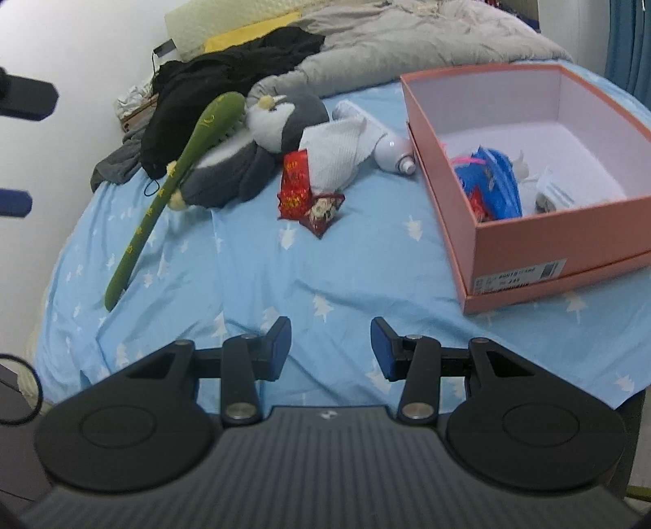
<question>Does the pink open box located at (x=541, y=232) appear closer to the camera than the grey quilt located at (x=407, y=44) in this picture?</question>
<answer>Yep</answer>
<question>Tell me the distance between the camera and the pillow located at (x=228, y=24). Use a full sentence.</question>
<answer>Relative to the camera, the pillow located at (x=228, y=24) sits at a depth of 144.0 centimeters.</answer>
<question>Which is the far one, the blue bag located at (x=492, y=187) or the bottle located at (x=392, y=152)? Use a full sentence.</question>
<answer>From the camera's viewpoint, the farther of the blue bag located at (x=492, y=187) and the bottle located at (x=392, y=152) is the bottle.</answer>
